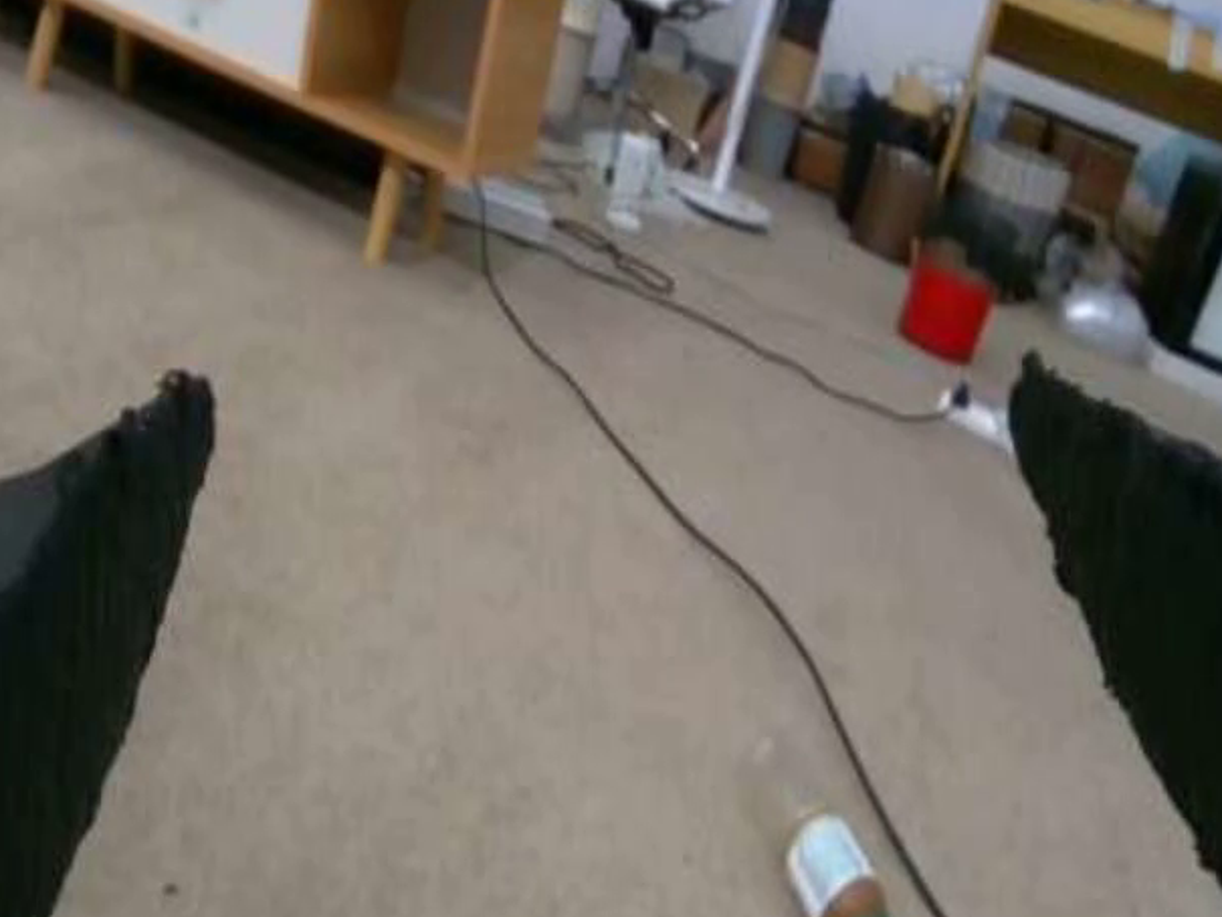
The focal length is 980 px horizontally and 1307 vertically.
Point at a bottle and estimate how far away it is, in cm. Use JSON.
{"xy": [843, 907], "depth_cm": 60.9}
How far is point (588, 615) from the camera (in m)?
0.880
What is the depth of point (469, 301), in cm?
147.9
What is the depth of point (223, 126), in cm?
184.0
